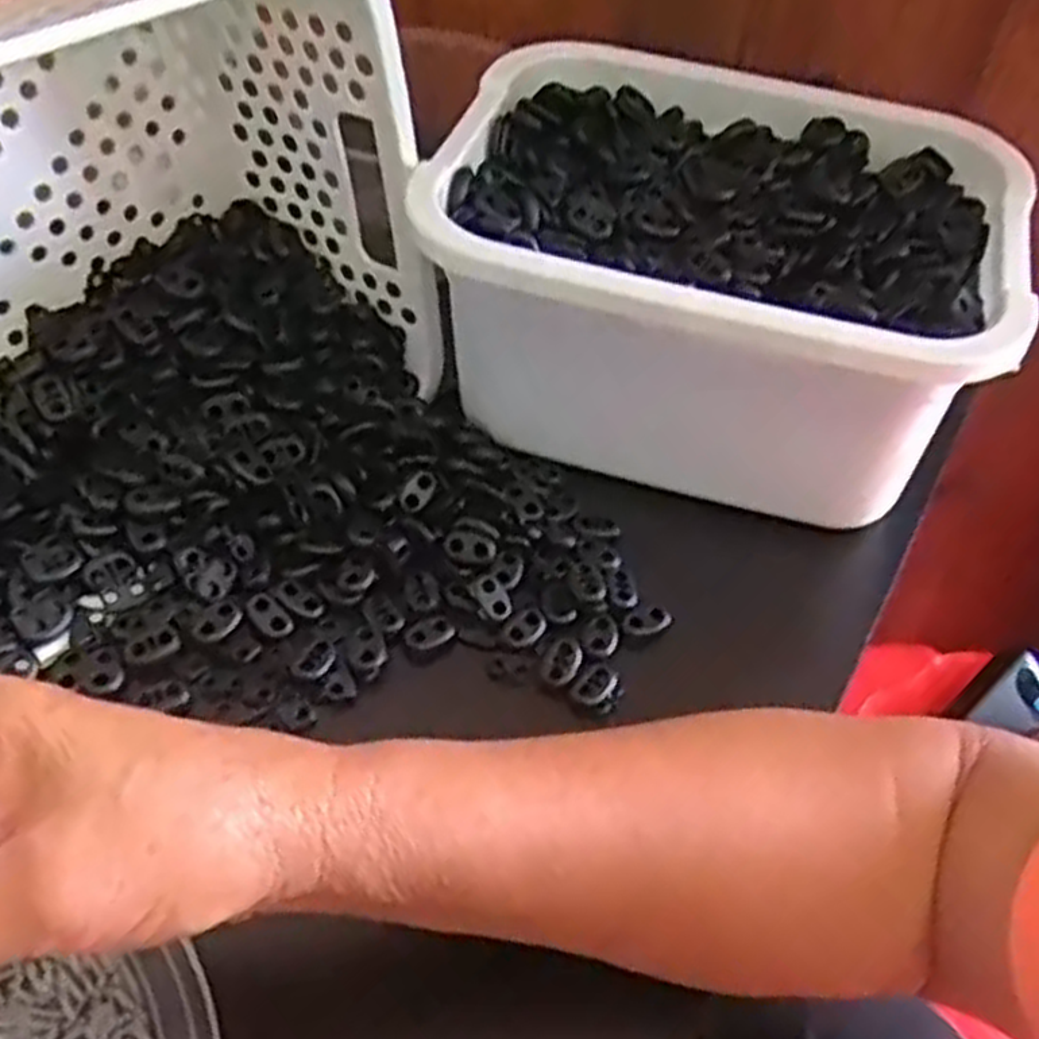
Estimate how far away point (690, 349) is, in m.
0.440
